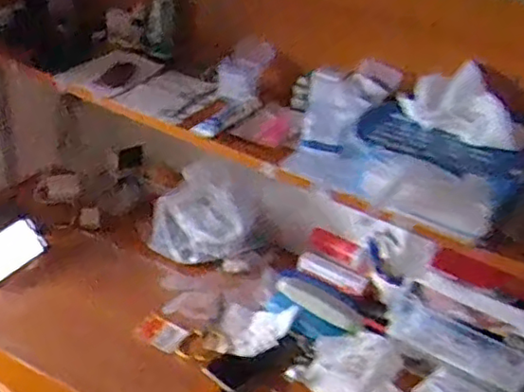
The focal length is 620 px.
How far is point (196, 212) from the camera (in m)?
1.181
